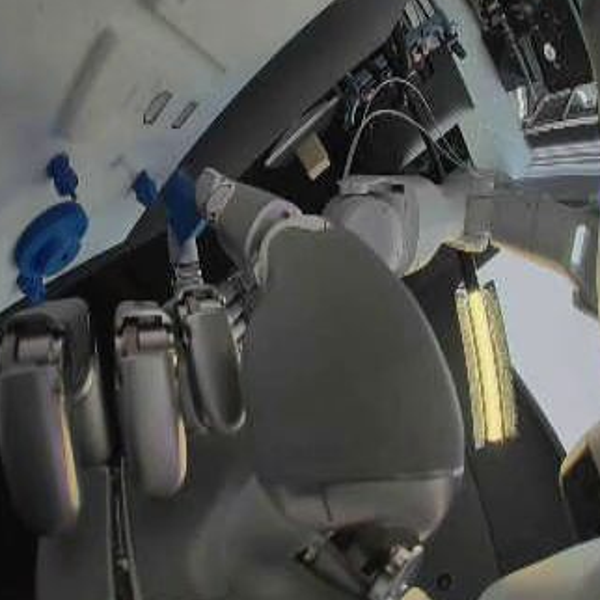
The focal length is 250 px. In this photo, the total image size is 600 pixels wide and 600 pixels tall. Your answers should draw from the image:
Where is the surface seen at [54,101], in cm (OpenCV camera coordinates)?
(-10.2, -6.9, 5.9)

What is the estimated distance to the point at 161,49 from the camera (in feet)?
0.29

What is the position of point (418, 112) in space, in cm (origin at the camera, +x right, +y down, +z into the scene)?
(37.4, -43.1, 63.9)

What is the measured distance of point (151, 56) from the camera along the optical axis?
88 millimetres

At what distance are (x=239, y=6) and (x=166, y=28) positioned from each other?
1.82 inches

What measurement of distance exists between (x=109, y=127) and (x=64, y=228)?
2.72 inches

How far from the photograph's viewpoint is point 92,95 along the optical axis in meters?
0.08

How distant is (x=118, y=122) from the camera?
4.19 inches

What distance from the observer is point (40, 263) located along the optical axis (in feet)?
0.37

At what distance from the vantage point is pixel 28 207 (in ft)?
0.28

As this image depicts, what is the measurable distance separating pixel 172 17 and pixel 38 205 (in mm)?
121

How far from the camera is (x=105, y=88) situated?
0.260ft

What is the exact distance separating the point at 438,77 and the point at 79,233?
67.04 inches

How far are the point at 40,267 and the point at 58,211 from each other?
0.133 feet

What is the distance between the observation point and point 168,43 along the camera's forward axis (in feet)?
0.29

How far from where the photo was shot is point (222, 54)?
0.13 metres

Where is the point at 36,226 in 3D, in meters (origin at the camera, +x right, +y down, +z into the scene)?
(-0.165, -0.036, 0.098)

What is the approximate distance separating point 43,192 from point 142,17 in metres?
0.10
